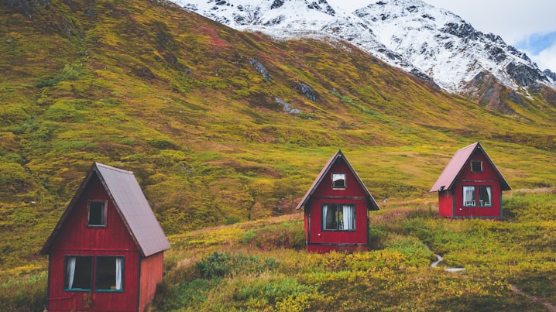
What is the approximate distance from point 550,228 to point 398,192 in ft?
87.8

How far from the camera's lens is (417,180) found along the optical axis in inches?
2599

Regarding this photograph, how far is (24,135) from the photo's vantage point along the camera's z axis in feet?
208

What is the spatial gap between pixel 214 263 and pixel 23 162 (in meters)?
40.0

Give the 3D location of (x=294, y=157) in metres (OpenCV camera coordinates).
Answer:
(2.85, 0.26, 76.60)

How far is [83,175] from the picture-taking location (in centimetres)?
5208

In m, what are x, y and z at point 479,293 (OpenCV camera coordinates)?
(8.80, 6.02, 19.56)

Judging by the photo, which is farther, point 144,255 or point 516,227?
point 516,227

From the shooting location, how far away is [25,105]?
7495cm

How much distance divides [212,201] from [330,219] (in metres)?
22.1

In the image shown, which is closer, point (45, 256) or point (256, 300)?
point (256, 300)

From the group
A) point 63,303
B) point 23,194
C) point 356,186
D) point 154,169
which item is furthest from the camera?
point 154,169

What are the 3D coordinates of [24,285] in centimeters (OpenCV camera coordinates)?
(-1395, 711, 2370)

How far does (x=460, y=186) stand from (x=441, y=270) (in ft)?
60.6

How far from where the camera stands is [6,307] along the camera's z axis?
2121 cm

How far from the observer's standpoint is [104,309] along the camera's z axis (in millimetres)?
20093

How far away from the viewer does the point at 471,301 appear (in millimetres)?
18659

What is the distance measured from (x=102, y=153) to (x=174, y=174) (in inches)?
437

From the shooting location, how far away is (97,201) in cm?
2126

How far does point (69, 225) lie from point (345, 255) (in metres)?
17.7

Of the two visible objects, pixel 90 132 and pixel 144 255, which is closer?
pixel 144 255

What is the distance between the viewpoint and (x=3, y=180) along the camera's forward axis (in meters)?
46.8

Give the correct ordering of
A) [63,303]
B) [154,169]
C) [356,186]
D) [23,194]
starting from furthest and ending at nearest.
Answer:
1. [154,169]
2. [23,194]
3. [356,186]
4. [63,303]
